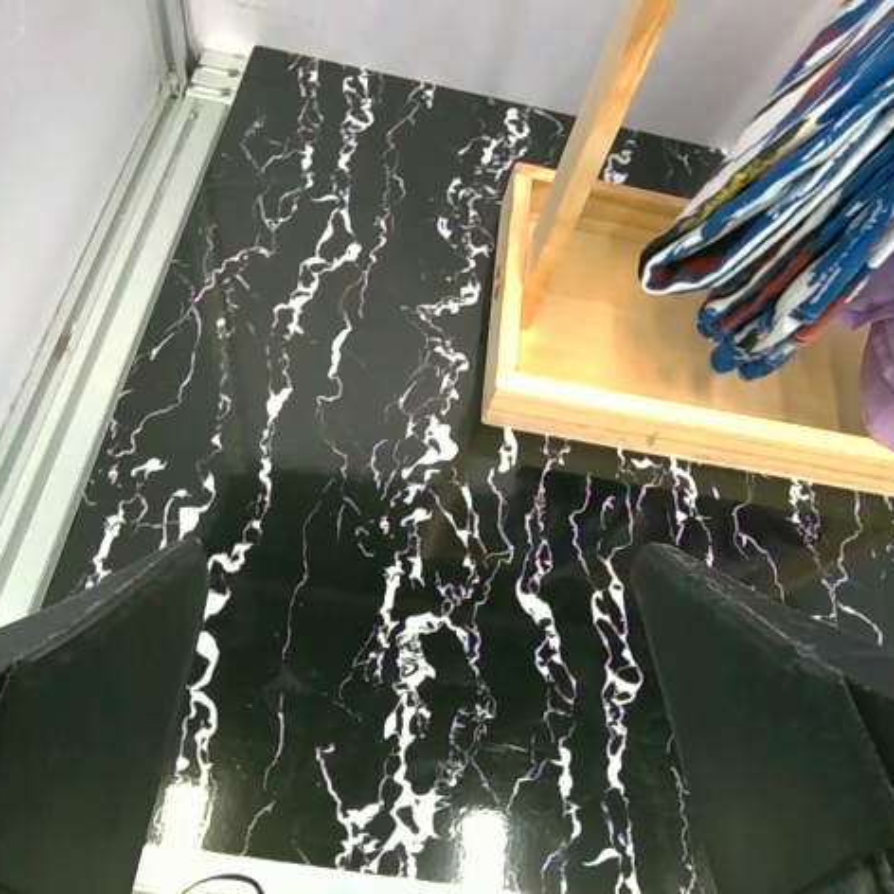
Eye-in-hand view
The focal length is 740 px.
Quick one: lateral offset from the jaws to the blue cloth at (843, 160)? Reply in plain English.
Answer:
It's 22.0cm to the right.
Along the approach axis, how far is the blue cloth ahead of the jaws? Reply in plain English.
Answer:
29.9cm in the pointing direction.
